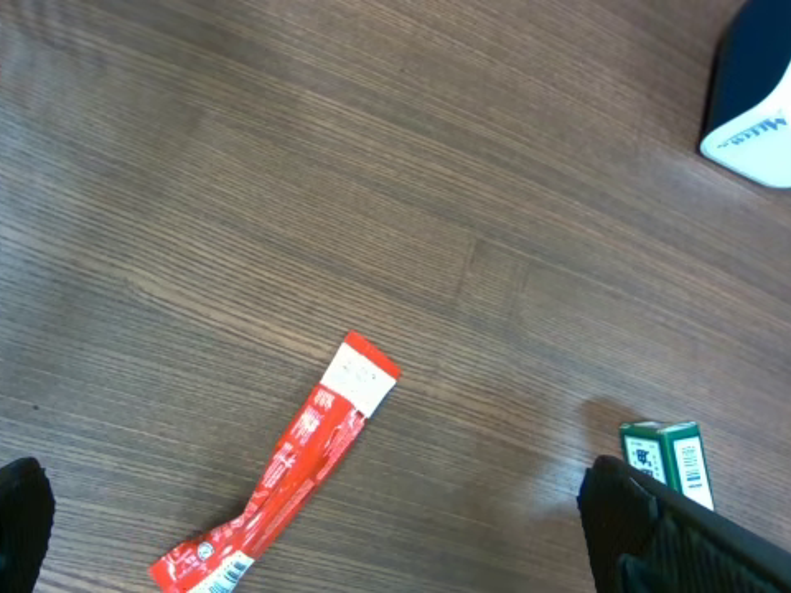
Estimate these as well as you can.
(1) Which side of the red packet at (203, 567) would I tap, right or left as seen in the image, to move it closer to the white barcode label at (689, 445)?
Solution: Left
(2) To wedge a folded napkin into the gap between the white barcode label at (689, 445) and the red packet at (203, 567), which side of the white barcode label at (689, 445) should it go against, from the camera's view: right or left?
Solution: Left
